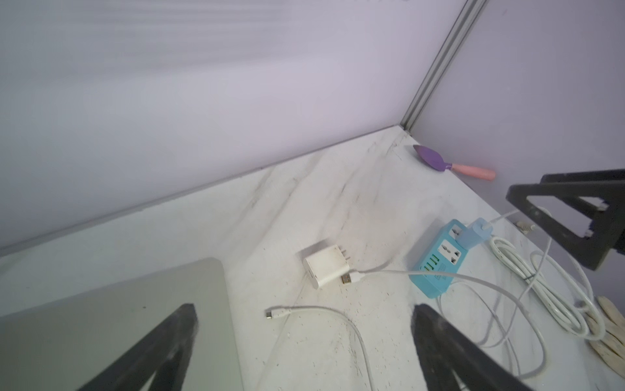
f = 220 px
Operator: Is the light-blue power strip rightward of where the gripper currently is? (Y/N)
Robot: Y
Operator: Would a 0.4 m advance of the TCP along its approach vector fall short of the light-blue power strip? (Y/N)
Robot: N
